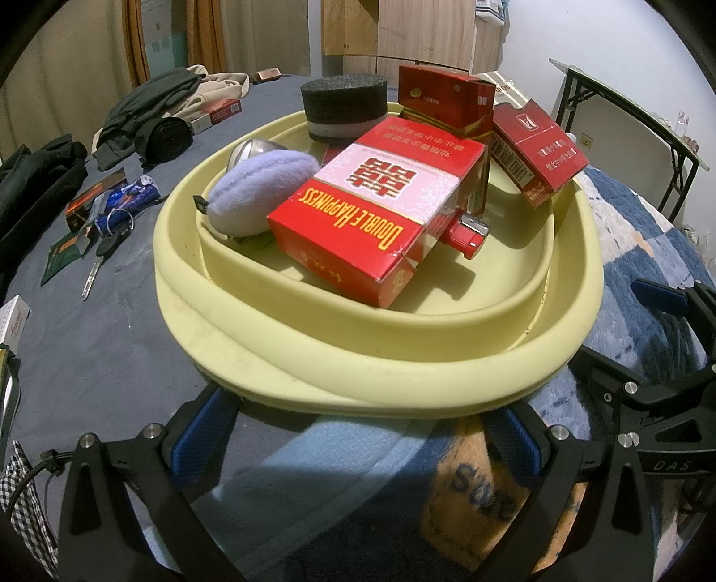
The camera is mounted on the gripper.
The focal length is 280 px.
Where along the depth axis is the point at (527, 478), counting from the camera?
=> 2.2 inches.
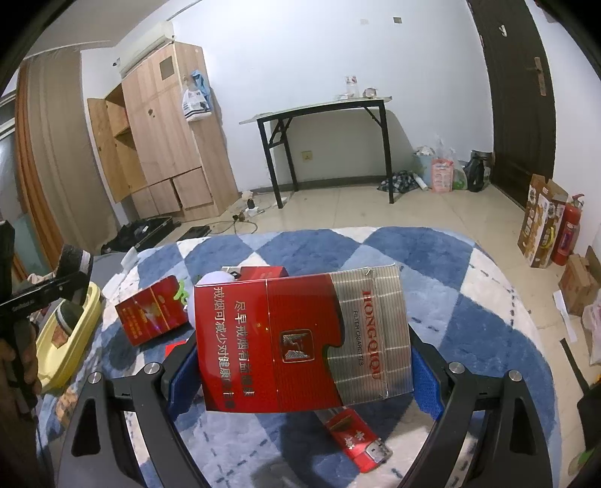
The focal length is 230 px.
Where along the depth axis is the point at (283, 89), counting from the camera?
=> 61.2 inches.
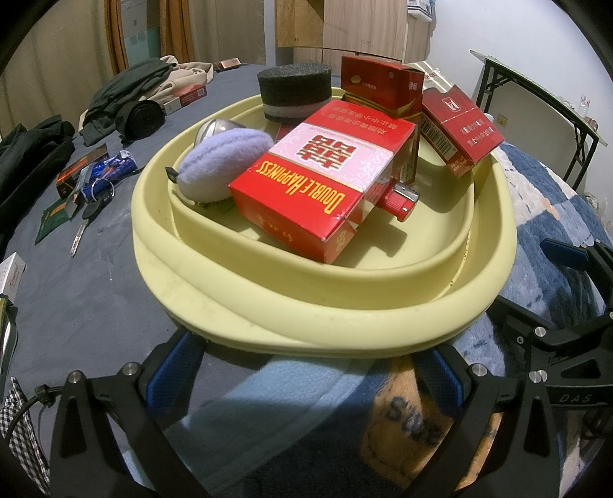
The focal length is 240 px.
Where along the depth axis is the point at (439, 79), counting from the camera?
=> 4.8 inches.
